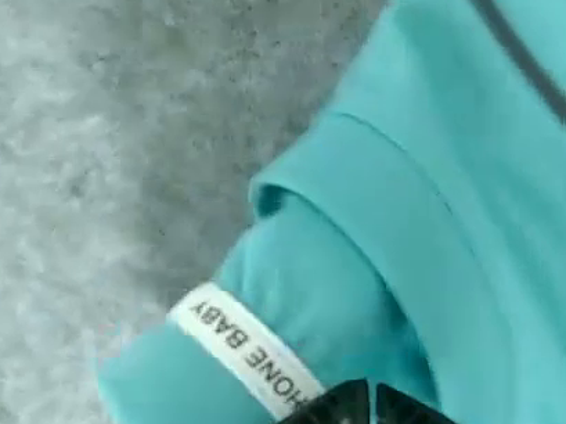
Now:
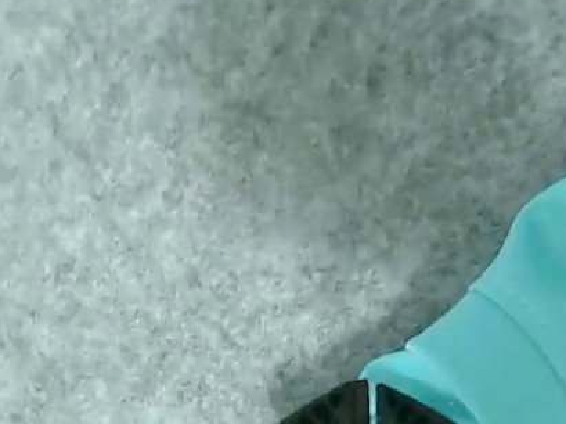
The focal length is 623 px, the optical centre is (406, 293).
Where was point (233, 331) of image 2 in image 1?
[12, 142]
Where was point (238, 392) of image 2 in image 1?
[30, 217]
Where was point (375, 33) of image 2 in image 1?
out of view
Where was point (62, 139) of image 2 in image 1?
out of view
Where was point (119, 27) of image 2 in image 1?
out of view
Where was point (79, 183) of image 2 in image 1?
out of view
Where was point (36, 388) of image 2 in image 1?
out of view
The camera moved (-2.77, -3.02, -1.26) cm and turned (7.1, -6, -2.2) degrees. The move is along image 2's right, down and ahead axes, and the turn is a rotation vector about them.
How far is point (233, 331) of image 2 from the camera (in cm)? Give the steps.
Same point in image 1: (12, 142)
Lens distortion: small
Corrected for the turn = (12, 142) rotated by (-7.1, 6, 2.2) degrees = (109, 215)
Shift in x = 109 - 233 = -124 px
Pixels from centre = 109 - 406 = -297 px
Depth = (focal length * move right - pixels from centre * move ahead) / shift = (623 * (-2.77) - (-297) * (-1.26)) / (-124) = (-1725.71 - 374.22) / (-124) = -2099.93 / (-124) = 16.9 cm
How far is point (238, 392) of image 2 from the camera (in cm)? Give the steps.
Same point in image 1: (30, 217)
Lens distortion: small
Corrected for the turn = (30, 217) rotated by (-7.1, 6, 2.2) degrees = (118, 284)
Shift in x = 118 - 238 = -120 px
Pixels from centre = 118 - 406 = -288 px
Depth = (focal length * move right - pixels from centre * move ahead) / shift = (623 * (-2.77) - (-288) * (-1.26)) / (-120) = (-1725.71 - 362.88) / (-120) = -2088.59 / (-120) = 17.4 cm
